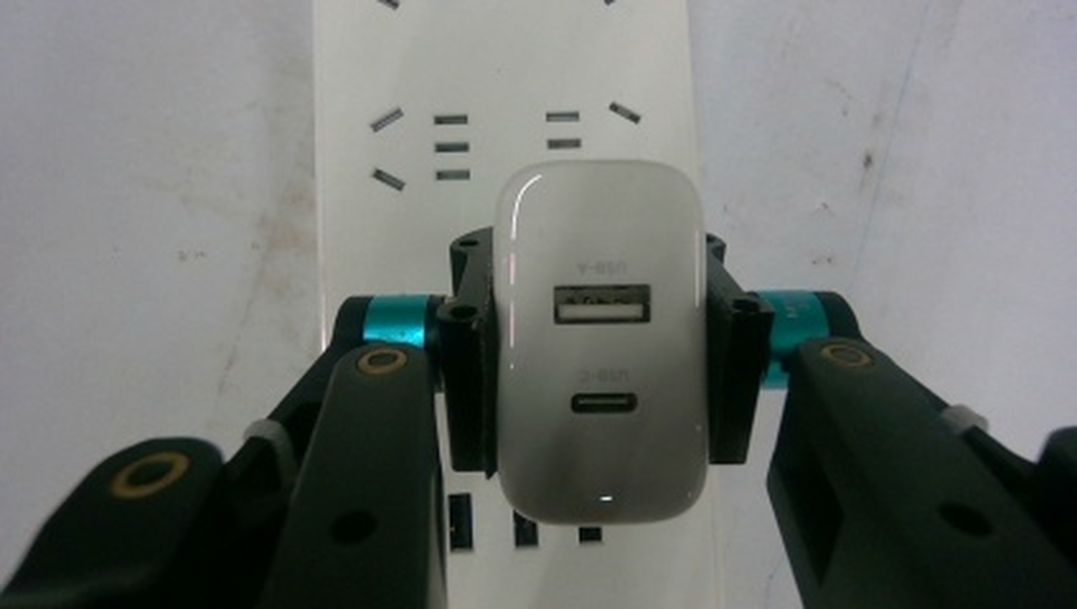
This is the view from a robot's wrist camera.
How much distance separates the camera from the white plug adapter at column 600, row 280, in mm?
Somewhere near 87 mm.

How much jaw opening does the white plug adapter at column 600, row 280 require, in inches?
Close to 1.3 in.

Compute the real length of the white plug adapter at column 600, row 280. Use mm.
Maybe 58 mm.

